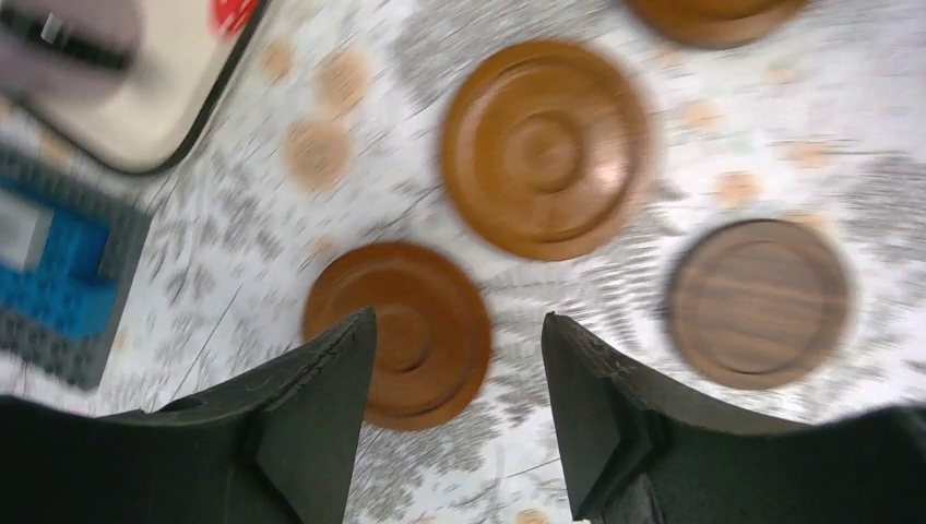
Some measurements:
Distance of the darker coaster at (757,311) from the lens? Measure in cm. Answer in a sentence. The range from the camera to the darker coaster at (757,311) is 24.0 cm.
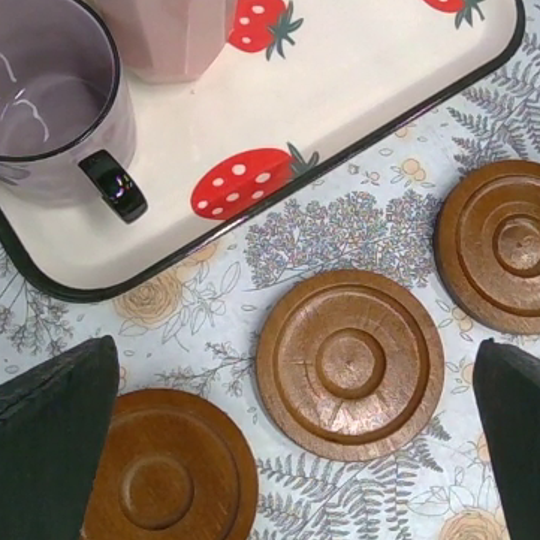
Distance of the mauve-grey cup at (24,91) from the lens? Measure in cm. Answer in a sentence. The range from the camera to the mauve-grey cup at (24,91) is 37.1 cm.
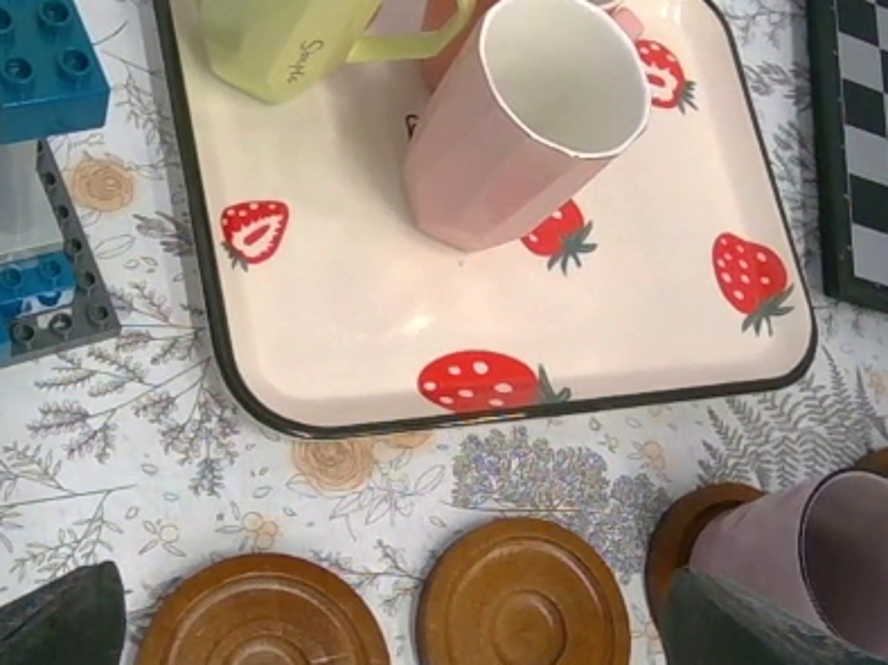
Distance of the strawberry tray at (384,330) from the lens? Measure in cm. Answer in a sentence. The range from the camera to the strawberry tray at (384,330) is 47.3 cm.
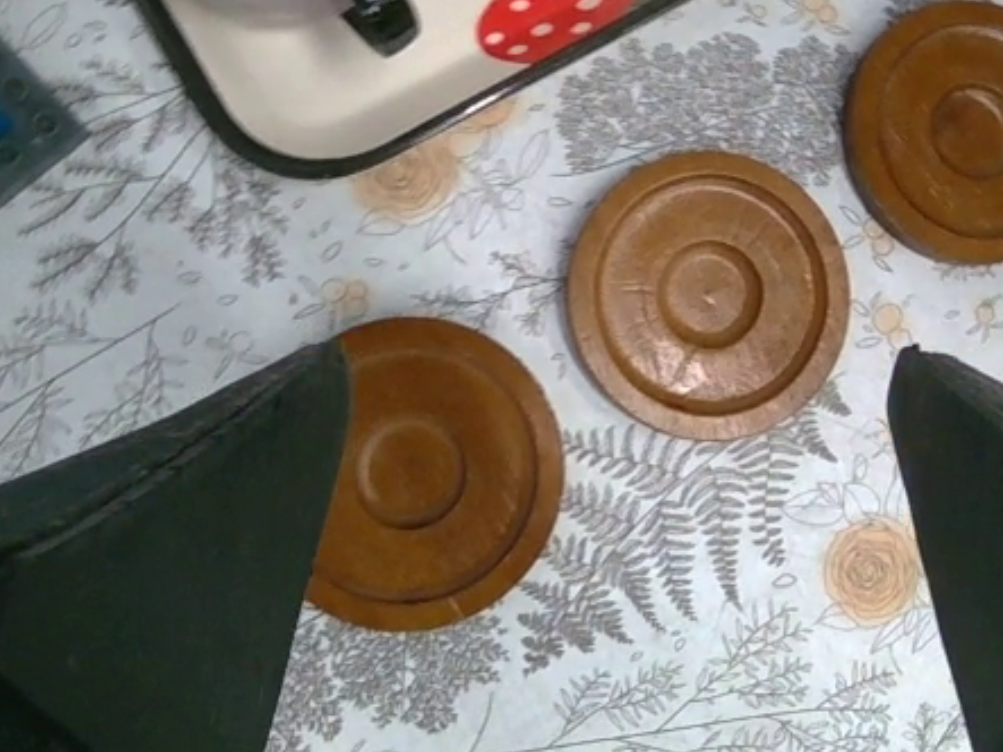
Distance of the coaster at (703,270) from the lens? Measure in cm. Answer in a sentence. The range from the camera to the coaster at (703,270) is 37.3 cm.
